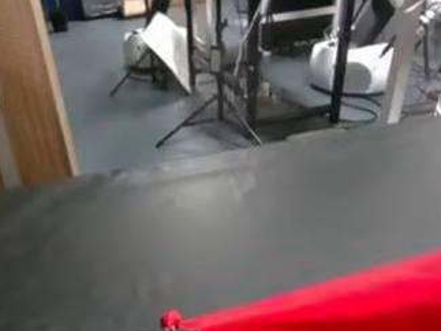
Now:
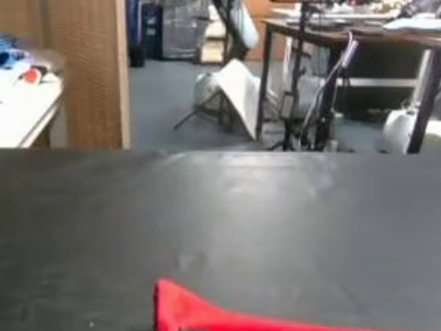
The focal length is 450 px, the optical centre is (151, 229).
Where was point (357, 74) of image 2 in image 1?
[278, 10]
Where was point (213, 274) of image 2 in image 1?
[168, 298]
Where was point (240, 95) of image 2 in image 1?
[169, 50]
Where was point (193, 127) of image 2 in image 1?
[129, 91]
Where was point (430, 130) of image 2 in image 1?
[351, 59]
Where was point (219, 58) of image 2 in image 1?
[142, 9]
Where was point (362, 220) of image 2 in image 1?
[281, 219]
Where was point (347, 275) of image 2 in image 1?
[271, 277]
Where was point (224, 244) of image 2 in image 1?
[173, 266]
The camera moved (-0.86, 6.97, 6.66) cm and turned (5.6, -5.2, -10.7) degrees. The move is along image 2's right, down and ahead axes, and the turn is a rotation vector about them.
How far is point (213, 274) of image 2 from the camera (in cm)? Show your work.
Same point in image 1: (168, 298)
Lens distortion: small
Without the rotation = (168, 298) rotated by (-5.6, 5.2, 10.7) degrees = (192, 350)
Parallax in y = 350 − 274 = 76 px
Pixels from centre = 350 − 229 = 121 px
Depth = (focal length × move down − pixels from centre × move ahead) ÷ parallax = (450 × 6.97 − 121 × 6.66) ÷ 76 = (3136.5 − 805.86) ÷ 76 = 2330.64 ÷ 76 = 30.7 cm
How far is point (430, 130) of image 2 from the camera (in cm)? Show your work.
Same point in image 1: (351, 59)
Lens distortion: small
Without the rotation = (351, 59) rotated by (-5.6, 5.2, 10.7) degrees = (421, 145)
Parallax in y = 145 − 130 = 15 px
Pixels from centre = 145 − 229 = -84 px
Depth = (focal length × move down − pixels from centre × move ahead) ÷ parallax = (450 × 6.97 − (-84) × 6.66) ÷ 15 = (3136.5 − (-559.44)) ÷ 15 = 3695.94 ÷ 15 = 246.4 cm
